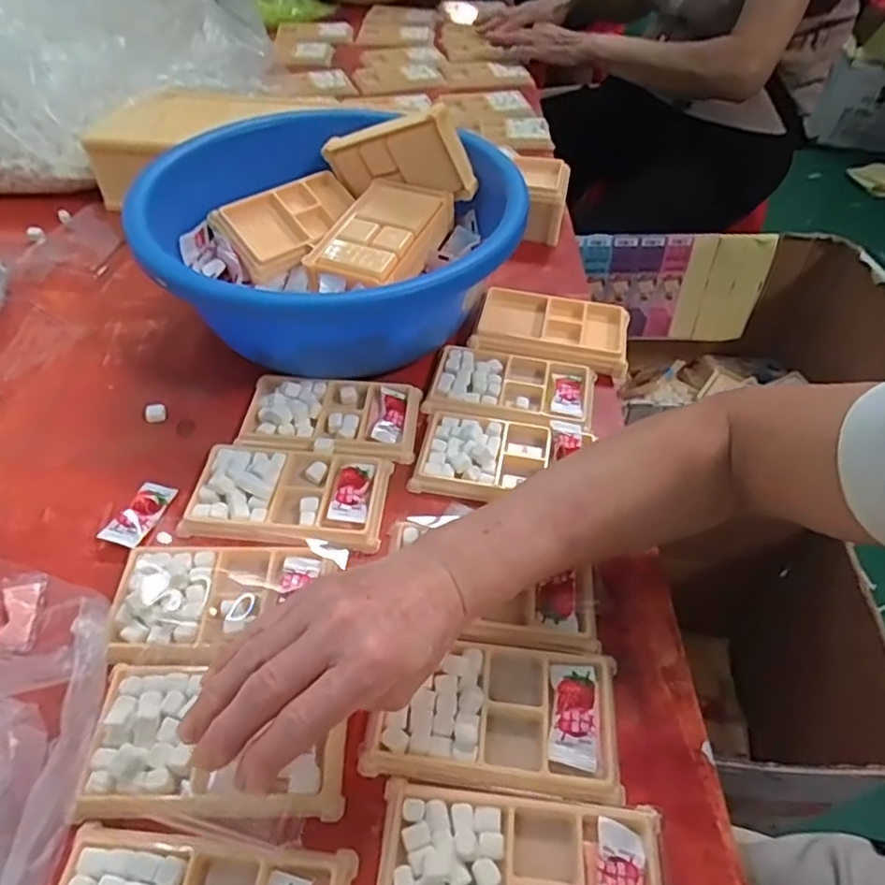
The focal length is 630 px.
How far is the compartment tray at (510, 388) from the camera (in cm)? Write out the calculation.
Endpoints: (433, 377), (593, 395)
Real span ≈ 13.6 cm
Span in pixels = √((593 − 433)² + (395 − 377)²) = 161 px
Distance from the camera = focal length × real span ÷ span in pixels = 630 × 13.6 ÷ 161 = 53.2 cm
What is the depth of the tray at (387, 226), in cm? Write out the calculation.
Endpoints: (406, 184), (312, 288)
Real span ≈ 12.6 cm
Span in pixels = √((406 − 312)² + (288 − 184)²) = 140 px
Distance from the camera = focal length × real span ÷ span in pixels = 630 × 12.6 ÷ 140 = 56.7 cm
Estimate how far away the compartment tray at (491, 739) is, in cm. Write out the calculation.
Endpoints: (368, 717), (618, 747)
Real span ≈ 14.1 cm
Span in pixels = √((618 − 368)² + (747 − 717)²) = 252 px
Distance from the camera = focal length × real span ÷ span in pixels = 630 × 14.1 ÷ 252 = 35.2 cm
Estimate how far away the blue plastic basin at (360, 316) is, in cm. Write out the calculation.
Endpoints: (122, 221), (527, 221)
Real span ≈ 36.2 cm
Span in pixels = 527 − 122 = 405 px
Distance from the camera = focal length × real span ÷ span in pixels = 630 × 36.2 ÷ 405 = 56.3 cm
